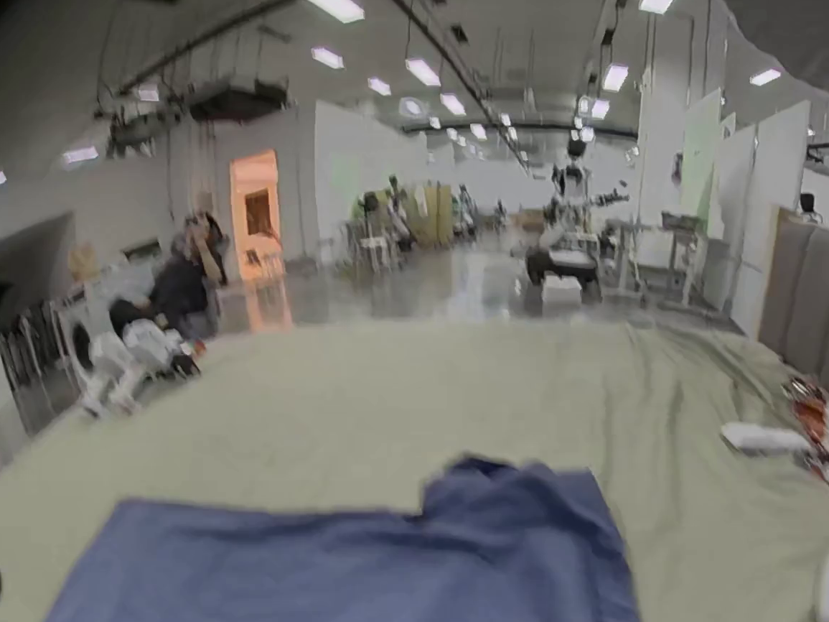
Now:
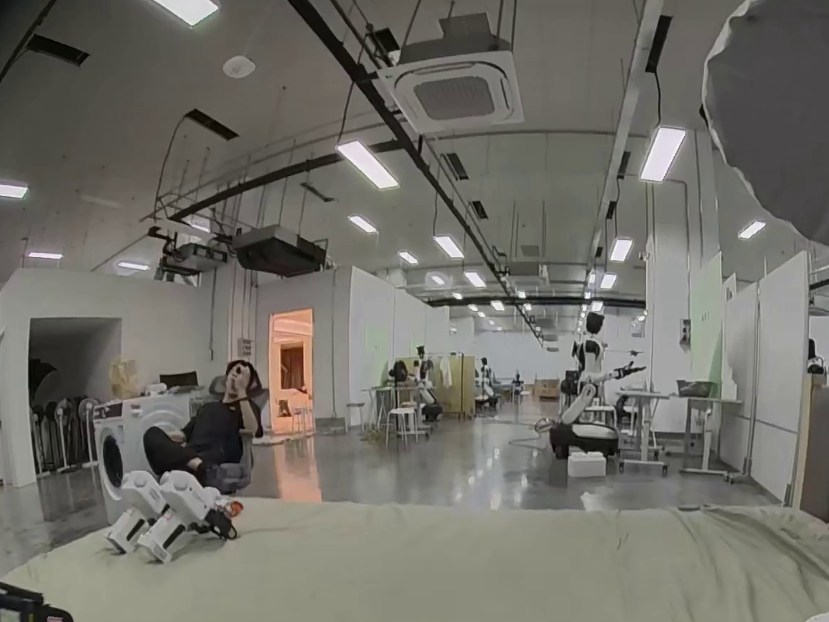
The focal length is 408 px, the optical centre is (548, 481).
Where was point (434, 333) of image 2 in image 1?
[410, 163]
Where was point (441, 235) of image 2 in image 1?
[415, 60]
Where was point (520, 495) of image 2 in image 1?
[491, 319]
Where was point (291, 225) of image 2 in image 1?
[248, 70]
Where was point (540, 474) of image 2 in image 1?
[519, 301]
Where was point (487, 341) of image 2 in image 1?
[468, 169]
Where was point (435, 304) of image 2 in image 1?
[410, 133]
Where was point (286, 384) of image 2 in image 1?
[252, 232]
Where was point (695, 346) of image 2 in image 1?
[685, 181]
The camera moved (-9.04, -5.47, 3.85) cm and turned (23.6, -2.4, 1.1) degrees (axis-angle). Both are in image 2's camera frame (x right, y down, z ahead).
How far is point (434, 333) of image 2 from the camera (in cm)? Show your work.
Same point in image 1: (410, 163)
Lens distortion: too large to triangulate
Estimated depth ≈ 692.8 cm
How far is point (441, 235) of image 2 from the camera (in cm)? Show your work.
Same point in image 1: (415, 60)
Lens distortion: too large to triangulate
Estimated depth ≈ 635.5 cm
